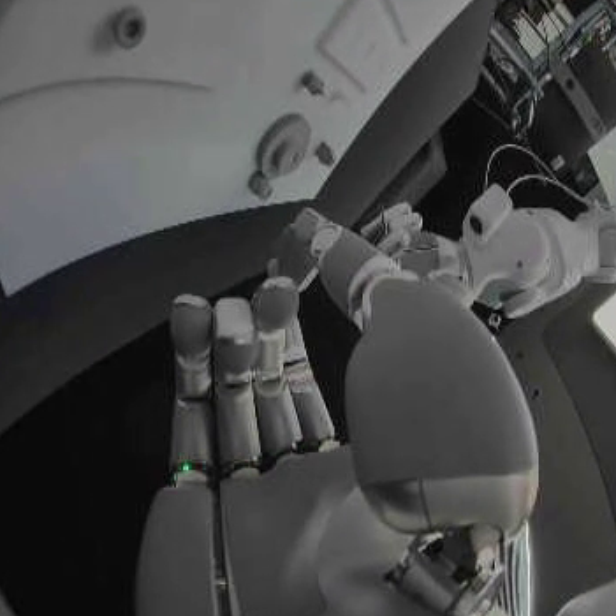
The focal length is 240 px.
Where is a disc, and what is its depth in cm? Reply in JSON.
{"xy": [286, 152], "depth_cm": 20.0}
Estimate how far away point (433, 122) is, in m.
0.531
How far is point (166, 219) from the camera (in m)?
0.165
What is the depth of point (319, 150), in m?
0.270
